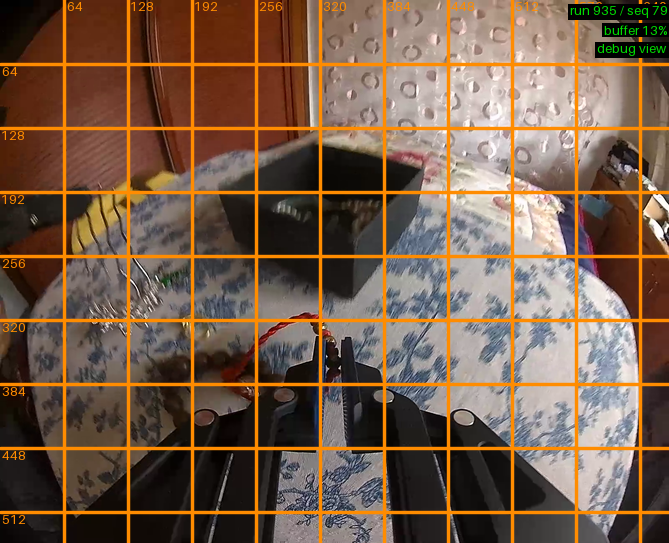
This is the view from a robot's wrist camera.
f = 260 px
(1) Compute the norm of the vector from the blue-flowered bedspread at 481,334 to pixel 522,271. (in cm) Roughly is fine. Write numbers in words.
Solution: Nine centimetres.
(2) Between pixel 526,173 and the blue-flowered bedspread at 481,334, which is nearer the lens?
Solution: The blue-flowered bedspread at 481,334.
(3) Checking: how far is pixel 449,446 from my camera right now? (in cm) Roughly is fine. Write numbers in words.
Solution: Six centimetres.
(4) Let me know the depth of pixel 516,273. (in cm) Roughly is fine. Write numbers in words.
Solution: Nineteen centimetres.
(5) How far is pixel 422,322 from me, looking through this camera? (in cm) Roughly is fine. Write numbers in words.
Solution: Seventeen centimetres.
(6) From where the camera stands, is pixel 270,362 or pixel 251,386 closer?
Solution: Pixel 251,386.
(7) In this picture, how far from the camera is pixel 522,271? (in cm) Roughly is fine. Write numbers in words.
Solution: Nineteen centimetres.
